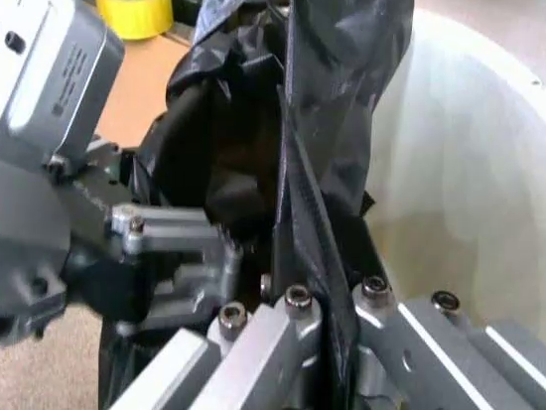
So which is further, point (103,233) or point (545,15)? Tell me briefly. Point (545,15), by depth.
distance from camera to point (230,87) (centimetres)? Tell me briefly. I'd estimate 21.3 cm.
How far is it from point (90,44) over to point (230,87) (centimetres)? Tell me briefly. It comes to 10.8 cm.
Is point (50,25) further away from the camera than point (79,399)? No
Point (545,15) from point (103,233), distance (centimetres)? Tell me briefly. roughly 43.5 cm
